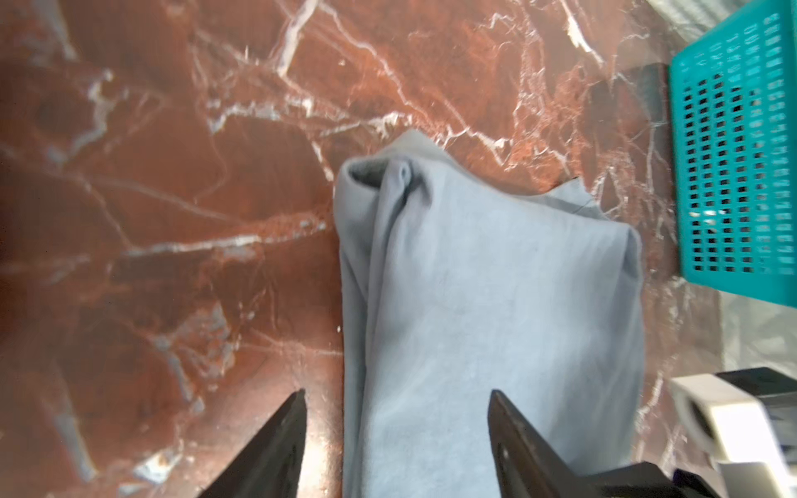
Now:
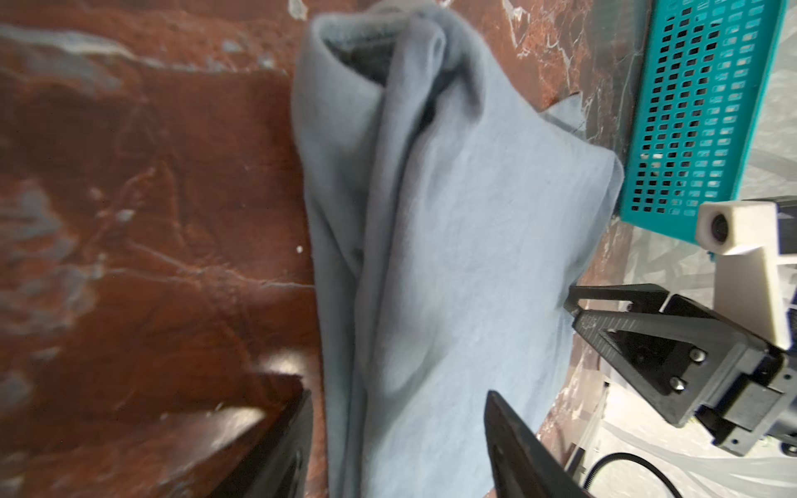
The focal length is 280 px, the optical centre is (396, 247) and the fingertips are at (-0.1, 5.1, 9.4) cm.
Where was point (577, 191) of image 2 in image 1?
[585, 257]
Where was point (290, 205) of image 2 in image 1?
[332, 303]
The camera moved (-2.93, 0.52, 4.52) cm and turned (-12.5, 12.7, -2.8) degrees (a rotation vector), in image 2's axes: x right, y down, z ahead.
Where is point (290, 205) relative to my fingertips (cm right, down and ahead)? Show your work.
In image 1: (332, 303)
Lens distortion: small, but non-square pixels can throw off triangulation
Depth by eye ≈ 8.2 cm
Right of the camera = (x - centre x) · depth / focal length = (290 - 396) · 8.2 / 280 = -3.1 cm
Down from the camera = (y - centre y) · depth / focal length = (205 - 247) · 8.2 / 280 = -1.2 cm
From the fingertips = (right, down, depth) - fingertips = (-3.1, -1.2, 8.2) - (-0.1, 5.1, 9.4) = (-3.0, -6.3, -1.2) cm
Between the fingers? no
